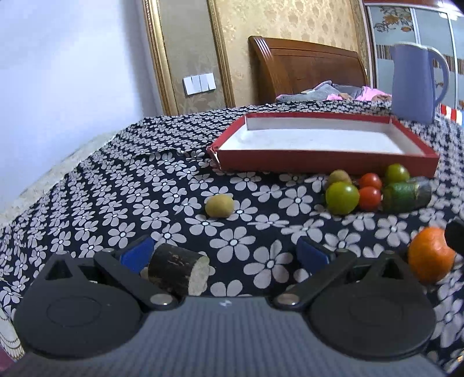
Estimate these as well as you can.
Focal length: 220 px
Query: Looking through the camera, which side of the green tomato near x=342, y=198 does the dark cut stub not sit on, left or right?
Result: Right
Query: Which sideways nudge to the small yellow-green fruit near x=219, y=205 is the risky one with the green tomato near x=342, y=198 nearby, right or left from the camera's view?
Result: Right
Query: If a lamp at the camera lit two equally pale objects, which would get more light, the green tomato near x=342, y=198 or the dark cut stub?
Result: The dark cut stub
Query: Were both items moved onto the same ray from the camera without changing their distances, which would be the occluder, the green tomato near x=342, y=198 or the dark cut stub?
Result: The dark cut stub
